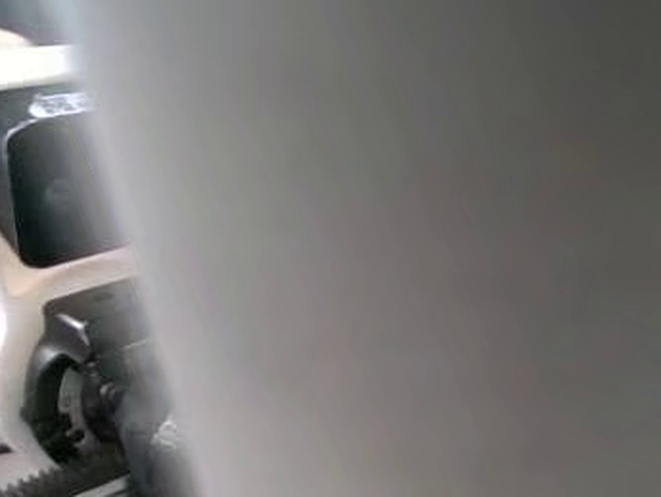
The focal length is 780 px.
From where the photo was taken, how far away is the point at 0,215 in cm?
17.9

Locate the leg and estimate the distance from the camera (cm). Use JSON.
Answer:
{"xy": [495, 309], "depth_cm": 4.6}

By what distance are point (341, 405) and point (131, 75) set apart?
2.5cm

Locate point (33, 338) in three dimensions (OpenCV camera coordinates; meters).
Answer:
(-0.067, 0.021, 0.186)

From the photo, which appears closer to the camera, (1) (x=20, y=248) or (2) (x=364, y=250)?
(2) (x=364, y=250)

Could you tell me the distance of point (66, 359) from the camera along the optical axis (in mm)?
189

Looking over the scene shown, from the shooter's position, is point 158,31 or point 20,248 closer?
point 158,31

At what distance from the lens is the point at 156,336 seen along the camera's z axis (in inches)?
2.45

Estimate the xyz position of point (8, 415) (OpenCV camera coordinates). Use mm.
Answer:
(-76, 40, 194)

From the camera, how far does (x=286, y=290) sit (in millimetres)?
51

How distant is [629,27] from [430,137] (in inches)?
0.48

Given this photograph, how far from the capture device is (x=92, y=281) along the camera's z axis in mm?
183

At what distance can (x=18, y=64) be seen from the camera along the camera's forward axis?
0.170 meters

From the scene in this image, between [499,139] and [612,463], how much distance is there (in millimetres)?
22

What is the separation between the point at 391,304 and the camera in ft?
0.159

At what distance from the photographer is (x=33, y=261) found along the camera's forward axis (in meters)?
0.177
